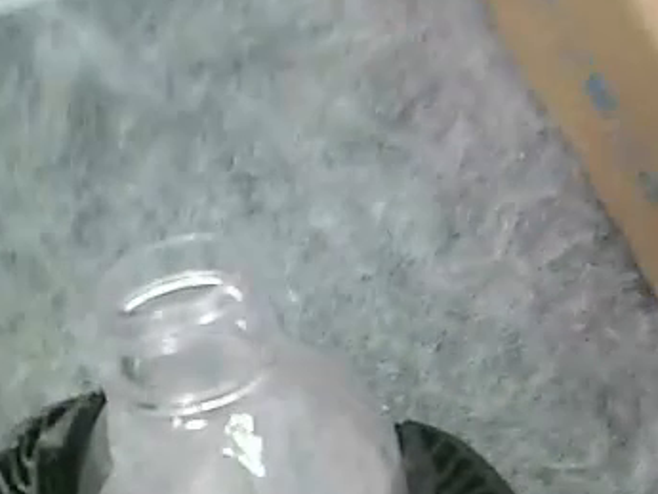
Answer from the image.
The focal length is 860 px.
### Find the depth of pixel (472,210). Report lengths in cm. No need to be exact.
22 centimeters.

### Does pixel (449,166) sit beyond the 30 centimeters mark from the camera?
No.

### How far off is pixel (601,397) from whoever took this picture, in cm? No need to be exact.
22 centimeters.

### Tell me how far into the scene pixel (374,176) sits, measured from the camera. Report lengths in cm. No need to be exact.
21 centimeters.

